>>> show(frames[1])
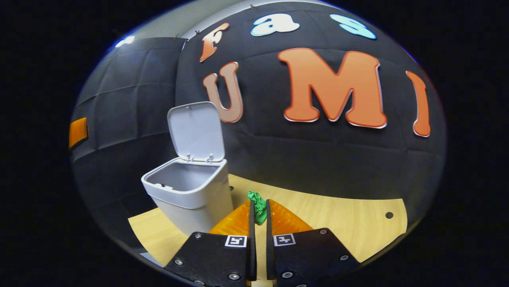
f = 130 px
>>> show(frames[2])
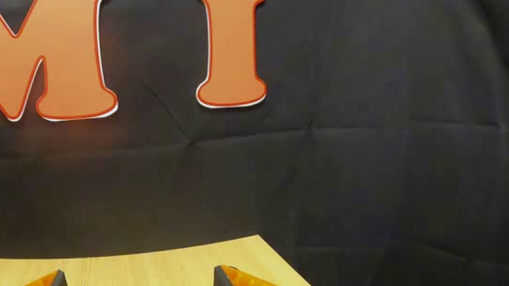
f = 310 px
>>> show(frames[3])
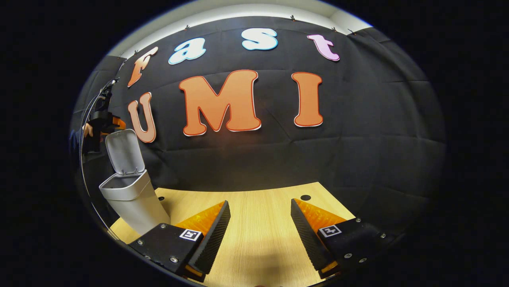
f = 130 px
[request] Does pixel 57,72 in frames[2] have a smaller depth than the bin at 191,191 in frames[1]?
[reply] no
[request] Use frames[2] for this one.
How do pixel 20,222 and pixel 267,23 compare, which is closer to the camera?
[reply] pixel 20,222
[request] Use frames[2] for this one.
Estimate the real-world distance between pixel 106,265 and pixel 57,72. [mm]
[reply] 482 millimeters
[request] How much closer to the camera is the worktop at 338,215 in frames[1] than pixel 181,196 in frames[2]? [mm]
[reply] 274 millimeters
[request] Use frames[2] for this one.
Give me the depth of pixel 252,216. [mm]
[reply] 742 millimeters
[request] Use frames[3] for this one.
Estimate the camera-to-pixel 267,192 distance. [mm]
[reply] 652 millimeters
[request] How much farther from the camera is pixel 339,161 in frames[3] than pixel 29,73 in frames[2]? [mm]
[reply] 230 millimeters
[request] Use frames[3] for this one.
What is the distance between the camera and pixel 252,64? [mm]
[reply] 486 millimeters
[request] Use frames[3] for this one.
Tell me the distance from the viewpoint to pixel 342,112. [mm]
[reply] 557 millimeters
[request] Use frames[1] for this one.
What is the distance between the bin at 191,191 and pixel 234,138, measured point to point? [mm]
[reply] 446 millimeters
